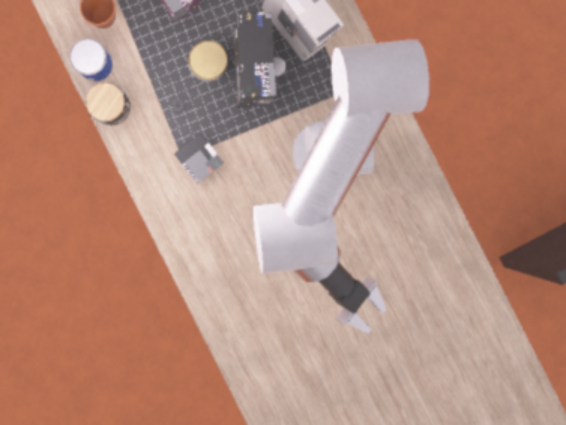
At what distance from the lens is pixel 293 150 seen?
1530mm

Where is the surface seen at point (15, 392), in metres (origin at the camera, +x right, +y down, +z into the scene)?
(-0.908, 0.613, 2.426)

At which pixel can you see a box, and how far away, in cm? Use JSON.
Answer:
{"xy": [254, 60], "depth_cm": 133.3}

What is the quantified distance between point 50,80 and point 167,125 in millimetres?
1049

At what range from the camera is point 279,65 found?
1509 millimetres

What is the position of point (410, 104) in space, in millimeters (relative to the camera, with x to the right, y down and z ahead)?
(176, -150, 1001)

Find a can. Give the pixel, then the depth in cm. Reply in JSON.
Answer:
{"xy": [207, 60], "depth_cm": 149.5}

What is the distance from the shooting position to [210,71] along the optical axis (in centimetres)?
149.7

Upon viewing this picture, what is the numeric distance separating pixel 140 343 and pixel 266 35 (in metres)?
1.448

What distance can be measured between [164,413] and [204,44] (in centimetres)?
146.0

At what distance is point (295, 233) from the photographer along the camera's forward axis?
1.056 m

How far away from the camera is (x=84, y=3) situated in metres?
1.428

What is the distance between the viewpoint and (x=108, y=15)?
1.499 m

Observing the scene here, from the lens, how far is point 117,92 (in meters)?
1.406

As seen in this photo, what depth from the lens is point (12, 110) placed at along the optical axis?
237.5 centimetres
